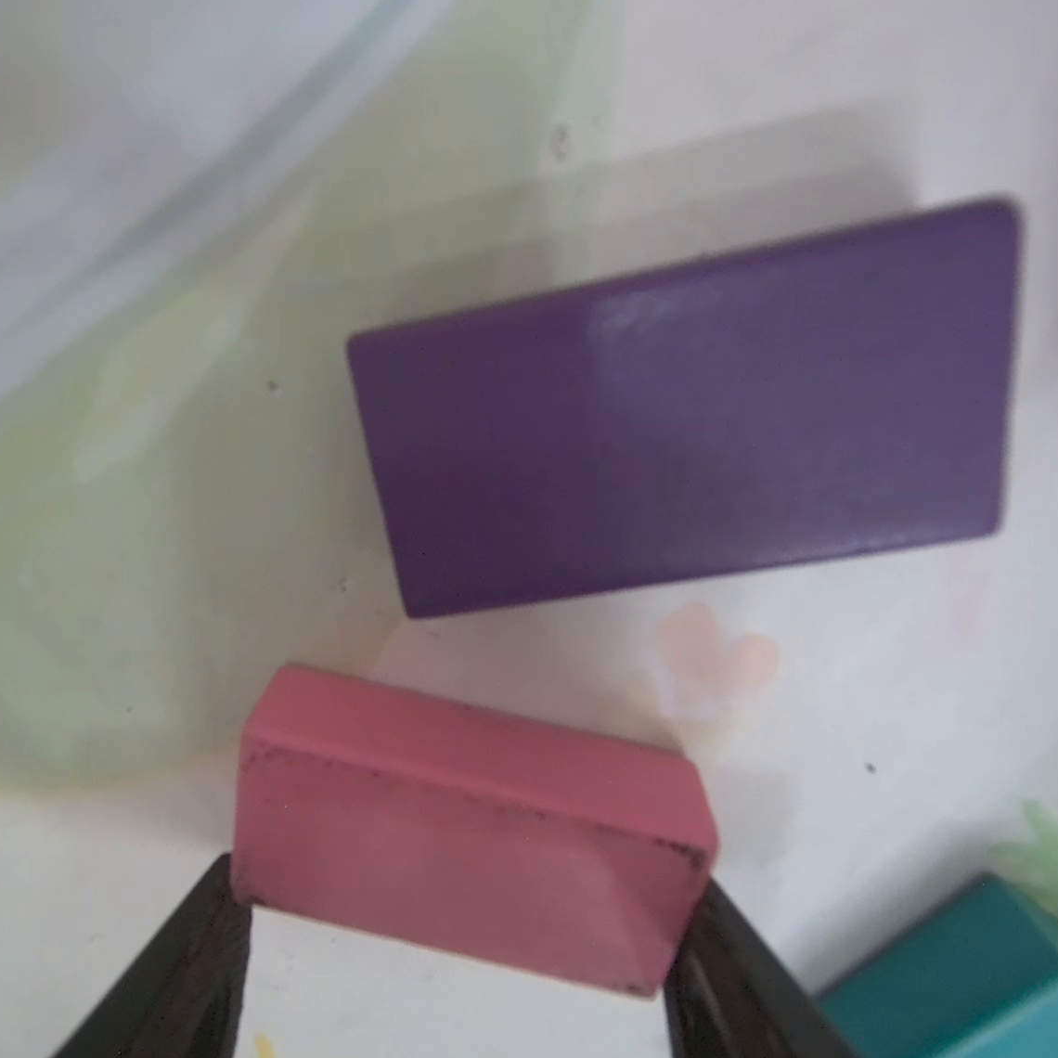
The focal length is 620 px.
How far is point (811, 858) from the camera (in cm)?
9.3
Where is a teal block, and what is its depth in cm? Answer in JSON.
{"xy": [994, 1015], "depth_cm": 8.2}
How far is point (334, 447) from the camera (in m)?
0.080
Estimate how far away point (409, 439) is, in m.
0.064
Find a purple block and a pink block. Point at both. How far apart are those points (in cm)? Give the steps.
Purple block: at (753, 408), depth ≈ 6.0 cm
Pink block: at (437, 822), depth ≈ 7.5 cm
Difference in the image plane ≈ 5.4 cm
Depth difference = 7.5 − 6.0 = 1.5 cm
Distance = √(difference in the image plane² + depth difference²) = √(5.4² + 1.5²) = 5.6 cm
